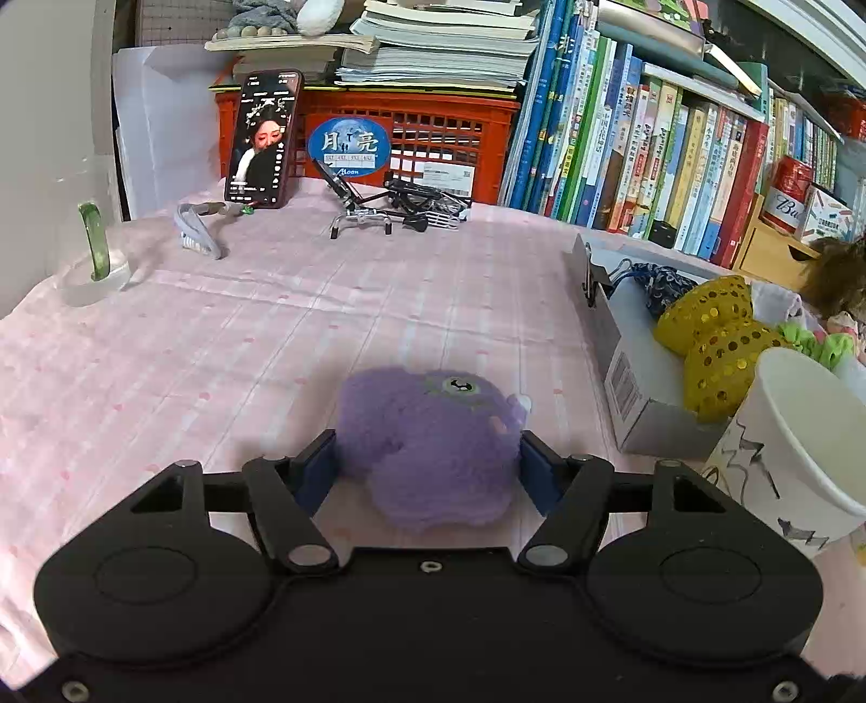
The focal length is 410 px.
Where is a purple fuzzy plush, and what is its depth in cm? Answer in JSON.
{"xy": [434, 443], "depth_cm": 12.7}
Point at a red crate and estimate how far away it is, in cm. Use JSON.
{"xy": [431, 127], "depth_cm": 42.1}
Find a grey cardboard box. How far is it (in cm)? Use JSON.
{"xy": [615, 340], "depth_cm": 21.2}
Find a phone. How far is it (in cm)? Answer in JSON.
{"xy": [260, 177], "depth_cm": 39.8}
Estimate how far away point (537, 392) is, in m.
0.210
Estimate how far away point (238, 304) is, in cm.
24.4
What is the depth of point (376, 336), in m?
0.234
